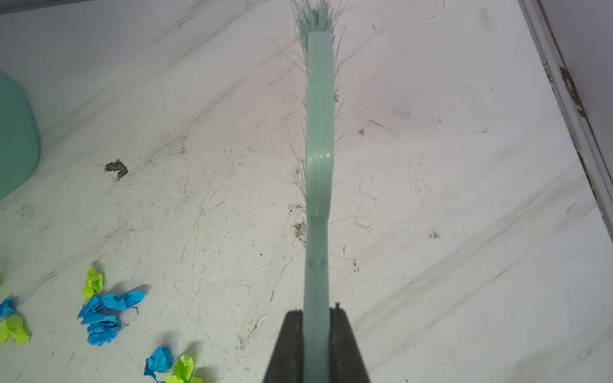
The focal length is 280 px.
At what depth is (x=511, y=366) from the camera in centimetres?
29.7

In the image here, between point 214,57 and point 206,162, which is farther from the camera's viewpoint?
point 214,57

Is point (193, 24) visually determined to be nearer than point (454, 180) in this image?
No

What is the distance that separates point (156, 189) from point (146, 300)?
0.402 ft

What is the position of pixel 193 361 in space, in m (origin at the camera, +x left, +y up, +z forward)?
(0.120, -0.167, 0.313)

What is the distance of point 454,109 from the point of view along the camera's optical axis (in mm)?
351

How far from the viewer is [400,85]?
0.363m

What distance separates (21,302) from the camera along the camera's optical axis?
1.143 feet

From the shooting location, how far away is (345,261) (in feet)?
1.077

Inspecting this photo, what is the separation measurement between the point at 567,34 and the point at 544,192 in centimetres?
25.3

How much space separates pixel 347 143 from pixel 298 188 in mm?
83

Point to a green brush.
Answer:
[319, 119]

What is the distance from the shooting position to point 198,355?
0.323 meters

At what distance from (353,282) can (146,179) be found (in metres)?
0.287

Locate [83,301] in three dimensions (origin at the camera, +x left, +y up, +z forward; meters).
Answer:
(0.261, -0.119, 0.343)

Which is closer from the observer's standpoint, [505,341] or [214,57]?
[505,341]

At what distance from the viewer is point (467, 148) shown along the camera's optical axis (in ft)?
1.119

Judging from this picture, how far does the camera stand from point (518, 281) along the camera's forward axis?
31.1 cm
